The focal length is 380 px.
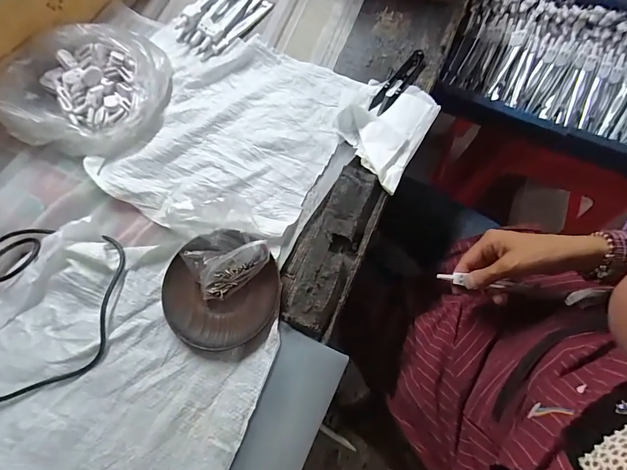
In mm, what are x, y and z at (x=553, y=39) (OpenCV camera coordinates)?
(368, -300, 556)

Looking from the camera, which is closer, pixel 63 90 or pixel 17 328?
pixel 17 328

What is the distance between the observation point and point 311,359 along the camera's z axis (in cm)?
37.6

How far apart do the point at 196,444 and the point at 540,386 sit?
0.34 m

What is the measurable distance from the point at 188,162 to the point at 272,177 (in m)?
0.10

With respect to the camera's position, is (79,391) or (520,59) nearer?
(79,391)

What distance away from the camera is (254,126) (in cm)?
44.9

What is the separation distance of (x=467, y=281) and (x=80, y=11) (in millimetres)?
577

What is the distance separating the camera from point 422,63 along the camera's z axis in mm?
468

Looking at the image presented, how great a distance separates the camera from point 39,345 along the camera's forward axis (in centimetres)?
38.6

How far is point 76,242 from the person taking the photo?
1.316 ft

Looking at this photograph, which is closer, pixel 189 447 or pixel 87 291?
pixel 189 447

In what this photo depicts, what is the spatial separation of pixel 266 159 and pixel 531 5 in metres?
0.49

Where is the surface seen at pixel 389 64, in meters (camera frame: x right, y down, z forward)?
(0.098, -0.221, 0.477)

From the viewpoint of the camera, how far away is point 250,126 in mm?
449

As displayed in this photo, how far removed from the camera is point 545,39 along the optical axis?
550 millimetres

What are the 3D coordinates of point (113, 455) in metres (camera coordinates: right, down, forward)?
(-0.183, 0.202, 0.360)

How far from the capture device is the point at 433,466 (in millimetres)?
456

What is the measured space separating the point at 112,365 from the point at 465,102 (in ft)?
1.85

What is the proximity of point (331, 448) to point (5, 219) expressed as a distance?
809mm

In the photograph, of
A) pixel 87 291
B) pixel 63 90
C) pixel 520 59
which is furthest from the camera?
pixel 520 59

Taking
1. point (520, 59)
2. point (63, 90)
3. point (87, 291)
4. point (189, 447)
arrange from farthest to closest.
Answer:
point (520, 59) > point (63, 90) > point (87, 291) > point (189, 447)

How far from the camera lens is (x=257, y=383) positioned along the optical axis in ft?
1.20
